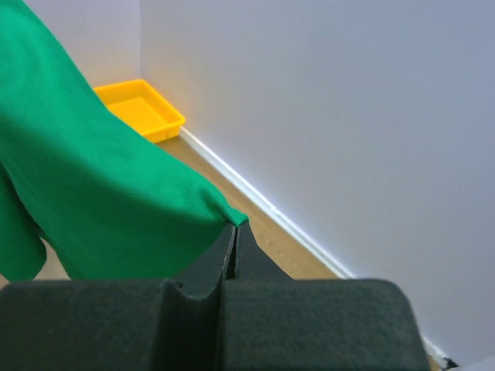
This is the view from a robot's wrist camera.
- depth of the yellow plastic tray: 0.968 meters.
